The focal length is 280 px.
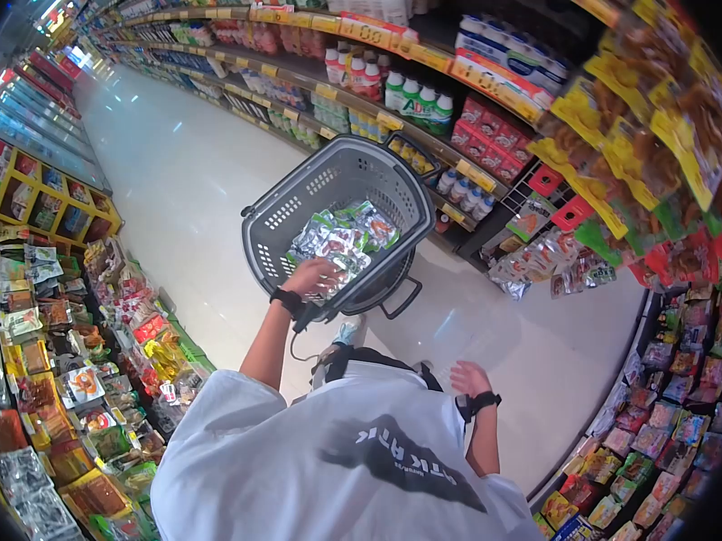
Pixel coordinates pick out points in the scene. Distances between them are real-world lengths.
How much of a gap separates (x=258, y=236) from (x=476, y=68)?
2.308 feet

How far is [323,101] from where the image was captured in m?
0.913

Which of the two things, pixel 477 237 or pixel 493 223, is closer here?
pixel 493 223

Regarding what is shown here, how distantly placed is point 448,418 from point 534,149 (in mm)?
522

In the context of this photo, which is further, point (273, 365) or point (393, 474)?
point (273, 365)

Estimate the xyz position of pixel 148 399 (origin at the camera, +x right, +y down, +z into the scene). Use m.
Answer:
(-1.191, 0.747, 1.096)

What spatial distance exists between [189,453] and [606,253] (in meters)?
0.863

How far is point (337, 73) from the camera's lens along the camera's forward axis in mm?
674

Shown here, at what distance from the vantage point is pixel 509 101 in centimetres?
38.6

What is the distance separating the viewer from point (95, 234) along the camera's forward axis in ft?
4.691

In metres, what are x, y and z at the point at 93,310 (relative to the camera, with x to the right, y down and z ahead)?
(-1.831, 0.291, 1.214)

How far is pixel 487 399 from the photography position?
501 millimetres

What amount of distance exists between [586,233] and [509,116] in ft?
1.094

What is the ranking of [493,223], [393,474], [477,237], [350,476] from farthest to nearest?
[477,237] > [493,223] > [393,474] > [350,476]

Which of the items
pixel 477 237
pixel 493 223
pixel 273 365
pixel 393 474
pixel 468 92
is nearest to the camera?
pixel 393 474

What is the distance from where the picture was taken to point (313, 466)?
0.200 m

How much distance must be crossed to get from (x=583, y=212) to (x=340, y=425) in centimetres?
61.8

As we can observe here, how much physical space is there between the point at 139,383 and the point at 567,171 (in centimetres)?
203.5

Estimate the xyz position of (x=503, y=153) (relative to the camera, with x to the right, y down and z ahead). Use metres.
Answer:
(0.357, -0.287, 0.576)

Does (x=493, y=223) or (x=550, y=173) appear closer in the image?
(x=550, y=173)

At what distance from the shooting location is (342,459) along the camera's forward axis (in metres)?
0.223

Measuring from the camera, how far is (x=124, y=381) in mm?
946

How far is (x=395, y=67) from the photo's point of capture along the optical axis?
58.6 centimetres
